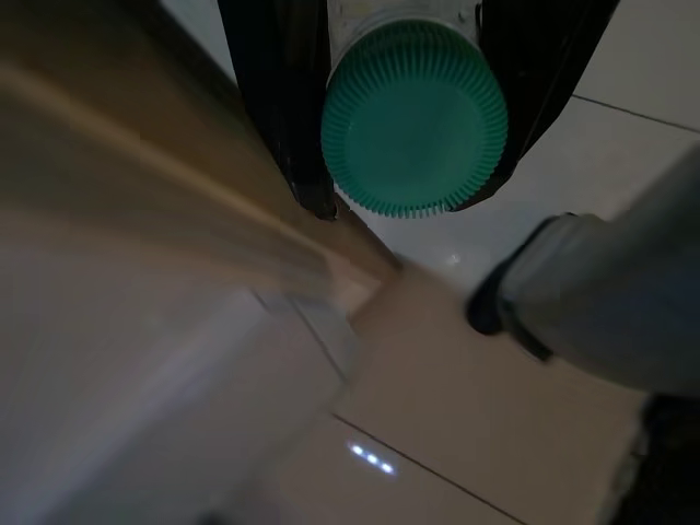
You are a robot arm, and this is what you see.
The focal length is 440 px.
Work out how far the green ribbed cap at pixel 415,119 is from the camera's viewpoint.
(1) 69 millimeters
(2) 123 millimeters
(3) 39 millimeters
1
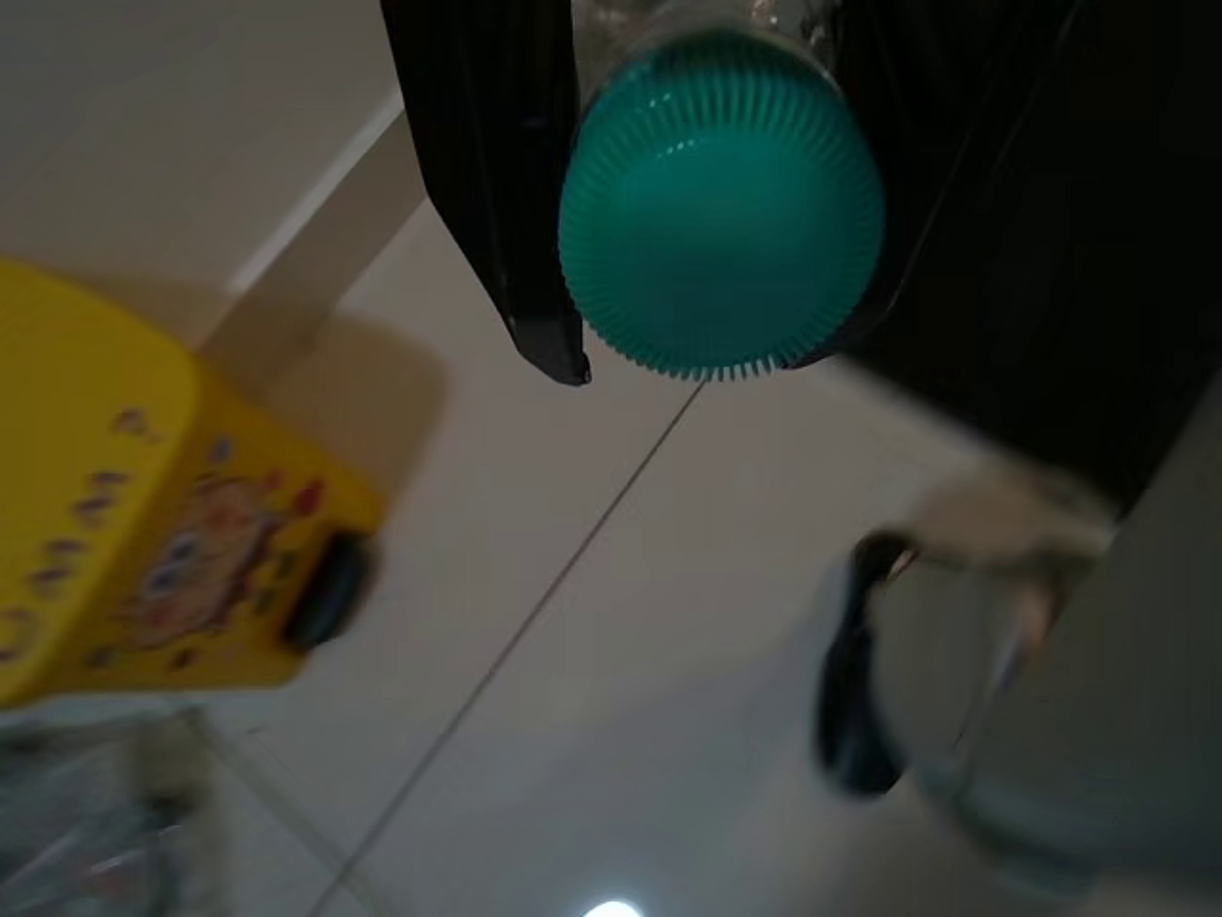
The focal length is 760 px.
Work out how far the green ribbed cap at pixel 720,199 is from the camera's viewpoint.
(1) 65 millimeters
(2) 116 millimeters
1
